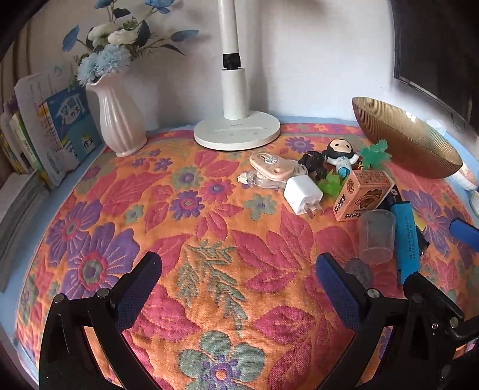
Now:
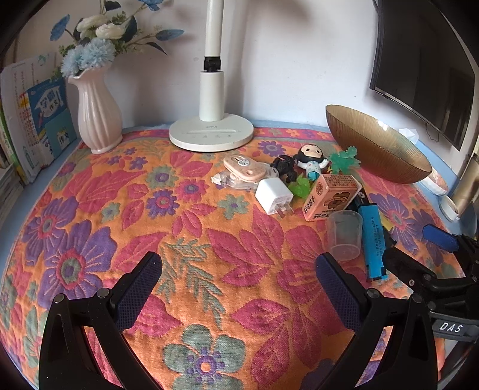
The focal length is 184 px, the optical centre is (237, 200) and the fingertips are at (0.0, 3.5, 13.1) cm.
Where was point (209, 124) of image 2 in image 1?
[234, 122]
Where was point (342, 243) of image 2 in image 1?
[374, 245]
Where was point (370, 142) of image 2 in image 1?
[399, 134]
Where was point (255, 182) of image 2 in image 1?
[283, 180]
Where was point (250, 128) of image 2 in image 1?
[276, 124]
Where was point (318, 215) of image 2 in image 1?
[349, 214]
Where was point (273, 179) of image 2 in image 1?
[301, 177]
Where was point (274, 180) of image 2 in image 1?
[303, 178]
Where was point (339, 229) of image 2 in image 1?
[372, 230]
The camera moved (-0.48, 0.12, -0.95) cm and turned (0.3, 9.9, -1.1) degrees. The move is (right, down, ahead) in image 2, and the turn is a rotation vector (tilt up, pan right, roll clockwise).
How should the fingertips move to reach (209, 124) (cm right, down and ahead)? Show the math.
Match in image 1: (234, 122)
Lens distortion: small
With the camera's turn undone = (234, 122) rotated by (-0.3, -9.9, 1.1) degrees = (203, 121)
Parallax in x = 203 − 209 = -6 px, too small to triangulate
Depth by eye ≈ 32.4 cm
Right of the camera ≈ -5.3 cm
Down from the camera ≈ -14.4 cm
Offset = (right, down, depth) − fingertips = (-5.3, -14.4, 32.4) − (0.0, 3.5, 13.1) = (-5.3, -17.9, 19.3) cm
Would closing now pinch that exact spot? no
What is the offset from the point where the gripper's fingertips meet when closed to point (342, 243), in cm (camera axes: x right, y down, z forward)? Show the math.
Match in image 1: (374, 245)
Lens distortion: too large to triangulate
Depth by eye ≈ 14.1 cm
Right of the camera ≈ 9.4 cm
Down from the camera ≈ 3.8 cm
Offset = (right, down, depth) − fingertips = (9.4, 3.8, 14.1) − (0.0, 3.5, 13.1) = (9.4, 0.3, 1.0) cm
Would closing now pinch that exact spot? no
